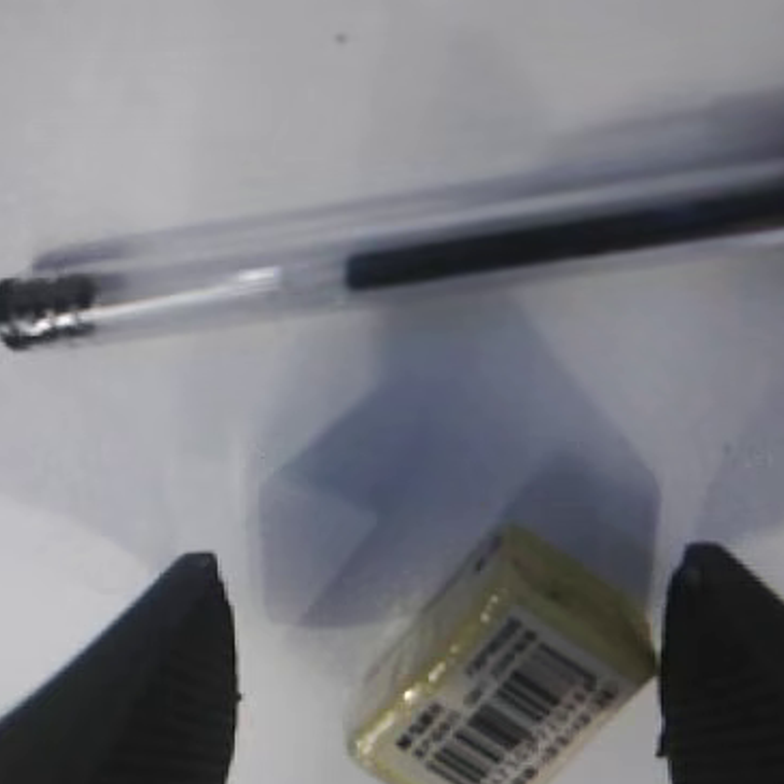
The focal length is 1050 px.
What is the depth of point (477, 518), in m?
0.124
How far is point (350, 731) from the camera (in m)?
0.127
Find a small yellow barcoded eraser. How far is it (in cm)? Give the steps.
Pixel: (505, 709)
Endpoints: (421, 607), (571, 755)
Span in pixels = √((571 − 421)² + (755 − 607)²) = 211 px
Real span ≈ 2.4 cm
Distance = focal length × real span ÷ span in pixels = 1050 × 2.4 ÷ 211 = 11.9 cm
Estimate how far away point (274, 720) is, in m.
0.138
